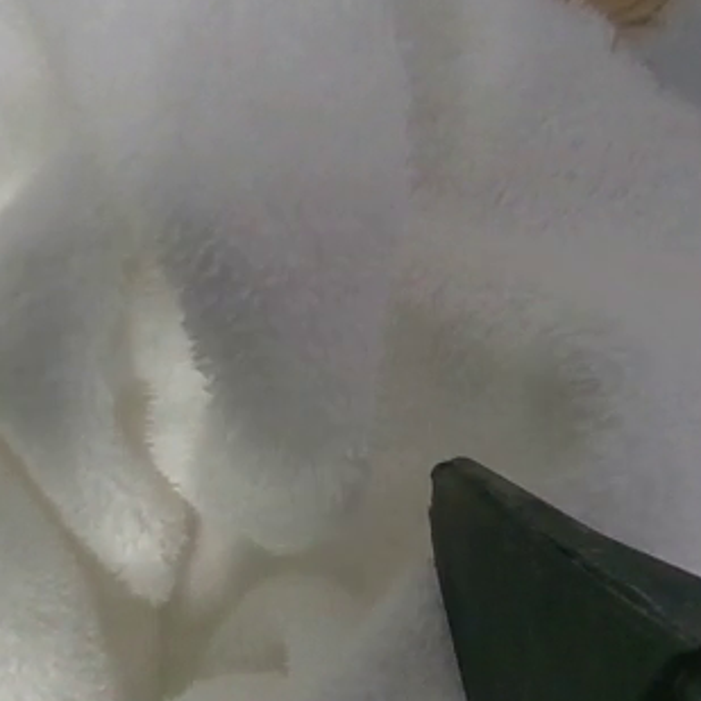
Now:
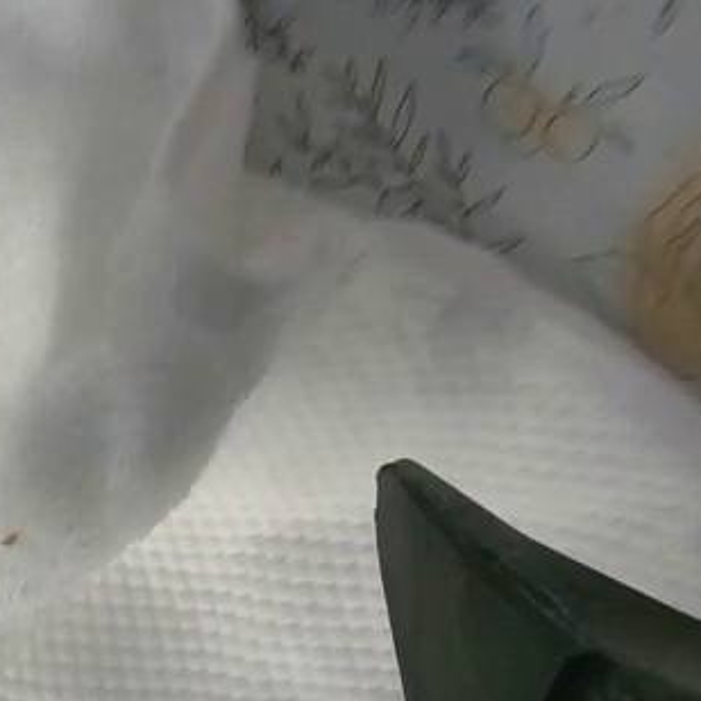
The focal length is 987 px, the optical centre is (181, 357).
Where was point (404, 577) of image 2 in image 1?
on the gripper
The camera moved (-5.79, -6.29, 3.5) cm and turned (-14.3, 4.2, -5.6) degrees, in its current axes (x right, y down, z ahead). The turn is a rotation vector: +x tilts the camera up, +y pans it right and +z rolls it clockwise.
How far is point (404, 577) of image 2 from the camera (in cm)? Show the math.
In image 1: it moves with the camera, so can't triangulate
Estimated depth ~ 13.1 cm
